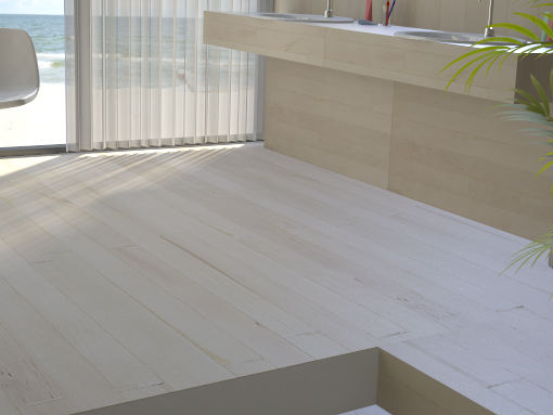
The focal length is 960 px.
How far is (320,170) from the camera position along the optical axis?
5.01m

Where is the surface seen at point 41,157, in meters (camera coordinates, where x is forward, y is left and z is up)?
(5.08, 1.20, 0.26)

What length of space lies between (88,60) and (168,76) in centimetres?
46

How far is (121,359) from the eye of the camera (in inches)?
100

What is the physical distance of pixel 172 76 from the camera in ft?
17.3

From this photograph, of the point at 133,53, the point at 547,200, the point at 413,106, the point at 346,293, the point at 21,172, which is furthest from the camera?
the point at 133,53

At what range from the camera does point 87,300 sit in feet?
9.77

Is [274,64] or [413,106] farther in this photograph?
[274,64]

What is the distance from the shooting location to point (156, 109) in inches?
209

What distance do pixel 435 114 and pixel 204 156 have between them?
4.98 ft

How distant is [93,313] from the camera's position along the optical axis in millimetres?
2868

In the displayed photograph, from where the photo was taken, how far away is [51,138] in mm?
15279

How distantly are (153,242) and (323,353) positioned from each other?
120cm

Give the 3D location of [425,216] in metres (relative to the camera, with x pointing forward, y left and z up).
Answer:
(4.13, -0.65, -0.04)

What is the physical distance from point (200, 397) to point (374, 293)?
2.94ft

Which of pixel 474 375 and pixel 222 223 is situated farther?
pixel 222 223

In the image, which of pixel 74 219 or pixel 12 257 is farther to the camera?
pixel 74 219

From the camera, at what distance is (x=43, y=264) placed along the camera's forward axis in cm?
331

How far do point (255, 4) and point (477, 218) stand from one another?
209cm

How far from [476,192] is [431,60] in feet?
2.33

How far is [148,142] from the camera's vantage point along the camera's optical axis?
530 cm

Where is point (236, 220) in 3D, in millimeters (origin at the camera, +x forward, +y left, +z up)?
(3959, 159, -53)

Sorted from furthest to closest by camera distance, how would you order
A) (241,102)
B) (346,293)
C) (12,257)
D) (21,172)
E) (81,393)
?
1. (241,102)
2. (21,172)
3. (12,257)
4. (346,293)
5. (81,393)
